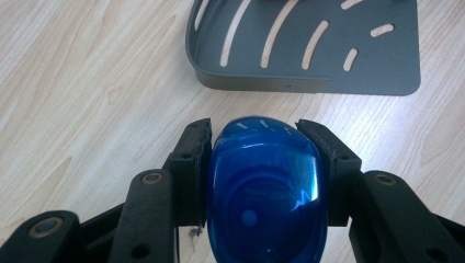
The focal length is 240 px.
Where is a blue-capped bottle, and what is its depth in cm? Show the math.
Pixel: (267, 212)
Edges: (208, 190), (325, 190)
Size in pixels = 325 − 208 = 117 px
Real size ≈ 3.8 cm
Depth = focal length × real size / size in pixels = 240 × 3.8 / 117 = 7.8 cm
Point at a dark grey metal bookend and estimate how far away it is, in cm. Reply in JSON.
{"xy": [382, 73], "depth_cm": 23.2}
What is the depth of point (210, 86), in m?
0.231
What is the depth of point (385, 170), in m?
0.223
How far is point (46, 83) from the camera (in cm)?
24.1
